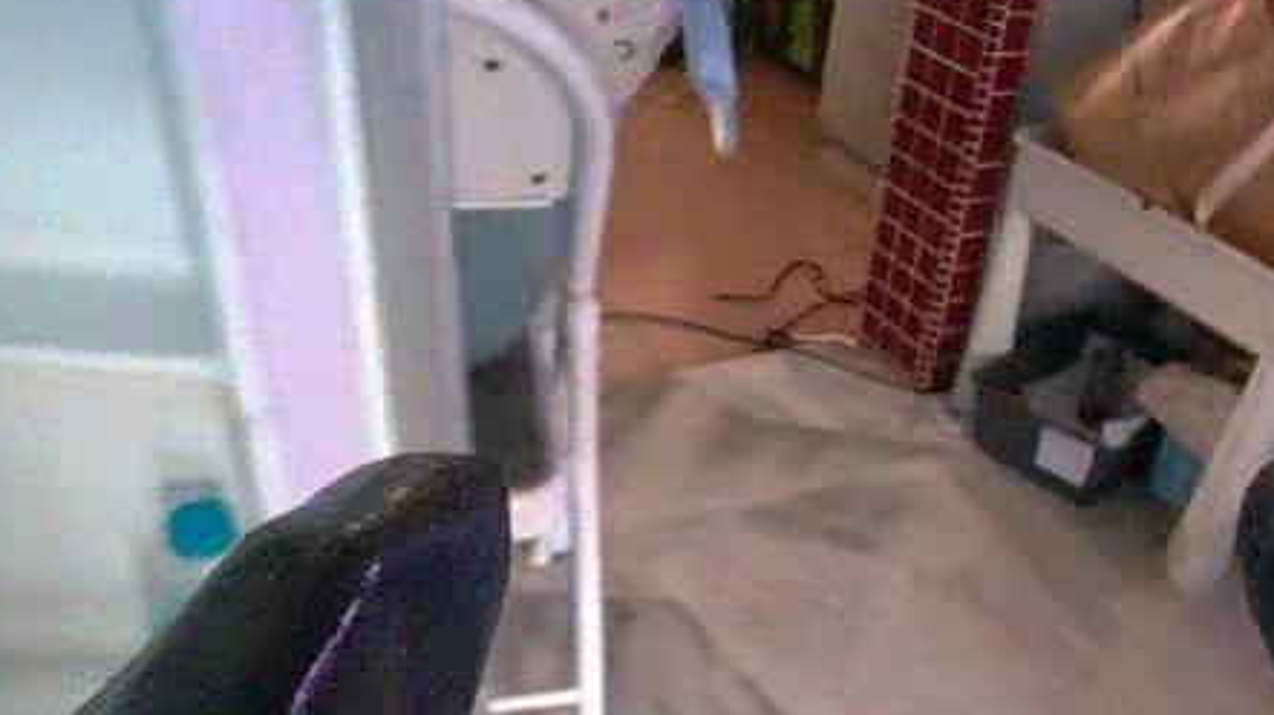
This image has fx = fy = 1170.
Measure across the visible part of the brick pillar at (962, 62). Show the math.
Actual size: about 15.7 cm
Edge pixels: (909, 53), (1025, 73)
Apparent size = sqrt((1025 - 909)^2 + (73 - 53)^2) = 118 px
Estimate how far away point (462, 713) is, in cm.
8.9
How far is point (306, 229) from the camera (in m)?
0.450
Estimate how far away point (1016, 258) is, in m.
1.522
